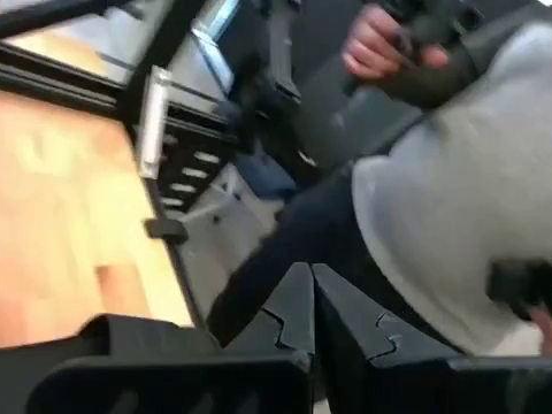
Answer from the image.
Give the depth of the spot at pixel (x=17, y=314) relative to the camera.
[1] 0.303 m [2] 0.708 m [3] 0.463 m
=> [1] 0.303 m
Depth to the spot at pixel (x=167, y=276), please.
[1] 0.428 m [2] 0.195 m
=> [1] 0.428 m
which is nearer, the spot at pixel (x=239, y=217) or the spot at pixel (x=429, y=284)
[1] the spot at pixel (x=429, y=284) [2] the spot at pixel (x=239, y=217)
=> [1] the spot at pixel (x=429, y=284)
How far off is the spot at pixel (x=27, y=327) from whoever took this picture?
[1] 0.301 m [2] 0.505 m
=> [1] 0.301 m
